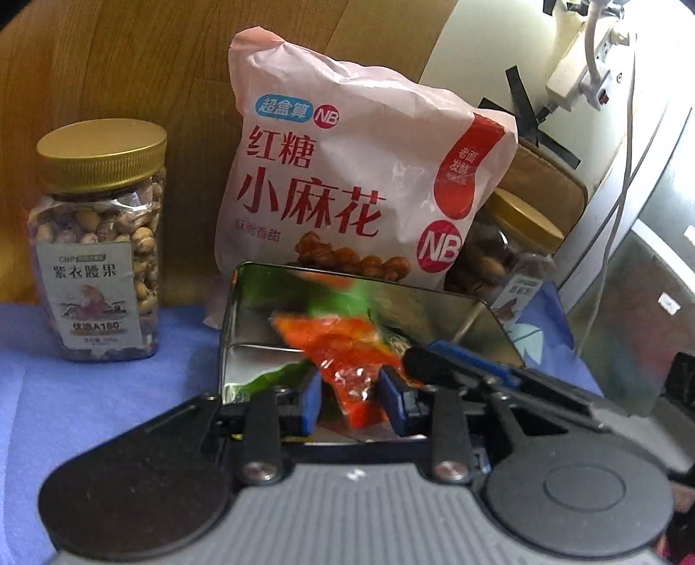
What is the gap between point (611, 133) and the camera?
1.143 feet

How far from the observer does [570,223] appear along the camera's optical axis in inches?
17.21

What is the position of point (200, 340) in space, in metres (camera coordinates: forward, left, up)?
(0.240, 0.125, -0.034)

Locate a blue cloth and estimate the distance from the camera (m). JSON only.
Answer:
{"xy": [87, 391], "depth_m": 0.160}

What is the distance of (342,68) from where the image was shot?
17.1 centimetres

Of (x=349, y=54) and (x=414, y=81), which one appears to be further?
(x=414, y=81)

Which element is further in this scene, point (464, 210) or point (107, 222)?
point (464, 210)

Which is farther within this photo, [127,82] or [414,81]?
[414,81]

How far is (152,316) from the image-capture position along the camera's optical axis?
0.194 metres

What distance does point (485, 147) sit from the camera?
233 mm

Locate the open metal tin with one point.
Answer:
[236, 313]

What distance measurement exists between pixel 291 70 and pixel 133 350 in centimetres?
21.7

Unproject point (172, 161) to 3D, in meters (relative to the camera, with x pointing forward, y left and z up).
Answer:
(0.199, 0.137, 0.103)

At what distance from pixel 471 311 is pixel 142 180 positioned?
26.5 centimetres

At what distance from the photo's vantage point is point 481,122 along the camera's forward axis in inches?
8.40

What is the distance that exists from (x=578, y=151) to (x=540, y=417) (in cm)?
45.4

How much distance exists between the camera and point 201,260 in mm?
256

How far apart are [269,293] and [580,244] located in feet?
1.732

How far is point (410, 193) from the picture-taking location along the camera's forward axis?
0.219 m
